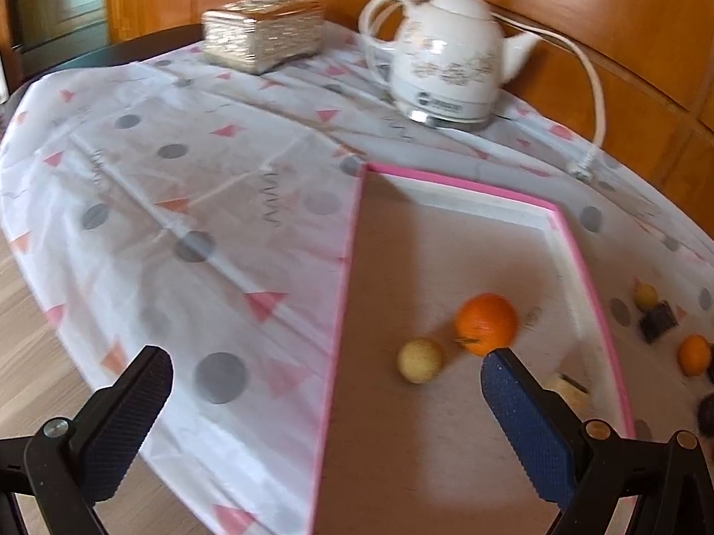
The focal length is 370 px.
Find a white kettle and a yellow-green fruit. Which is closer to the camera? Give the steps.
White kettle: at (454, 58), depth ≈ 37.3 cm
Yellow-green fruit: at (420, 357), depth ≈ 18.5 cm
Comparison: 18.5 < 37.3
Closer: yellow-green fruit
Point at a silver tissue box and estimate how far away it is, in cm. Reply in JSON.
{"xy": [253, 34], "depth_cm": 45.3}
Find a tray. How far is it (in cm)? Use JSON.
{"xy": [427, 506], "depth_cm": 14.4}
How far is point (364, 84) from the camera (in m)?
0.497
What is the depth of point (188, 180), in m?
0.308
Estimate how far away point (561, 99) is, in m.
0.440
